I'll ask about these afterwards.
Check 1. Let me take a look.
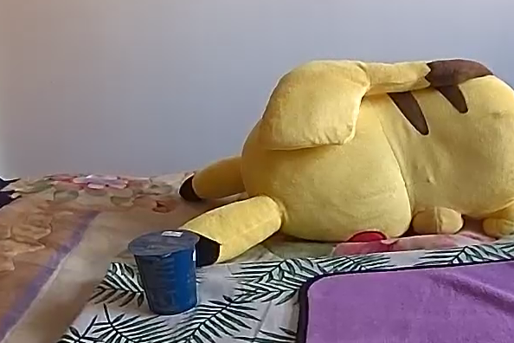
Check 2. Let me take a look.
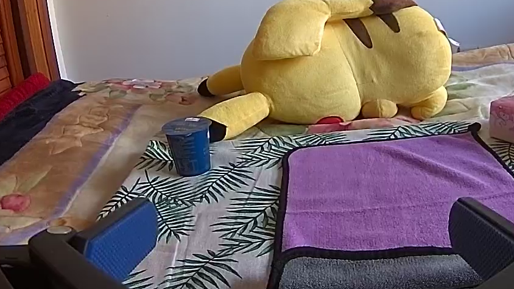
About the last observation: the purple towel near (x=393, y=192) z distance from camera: 50.5 centimeters
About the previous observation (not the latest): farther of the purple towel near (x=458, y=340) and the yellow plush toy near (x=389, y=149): The yellow plush toy
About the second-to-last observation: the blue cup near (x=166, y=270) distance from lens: 58.0 centimeters
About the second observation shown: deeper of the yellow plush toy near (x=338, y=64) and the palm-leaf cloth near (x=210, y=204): The yellow plush toy
